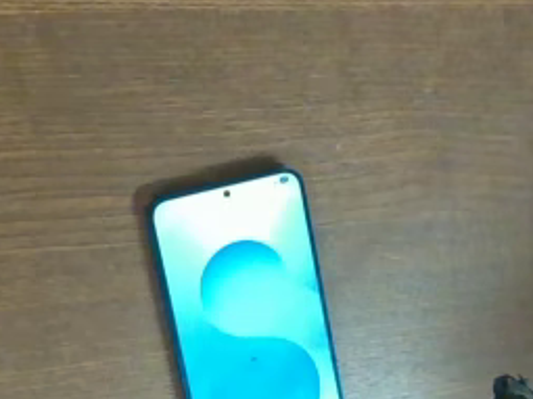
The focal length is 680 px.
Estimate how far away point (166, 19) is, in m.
0.31
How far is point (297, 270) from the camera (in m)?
0.32
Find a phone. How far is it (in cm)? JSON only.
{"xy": [233, 228], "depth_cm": 31.1}
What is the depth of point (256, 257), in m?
0.32
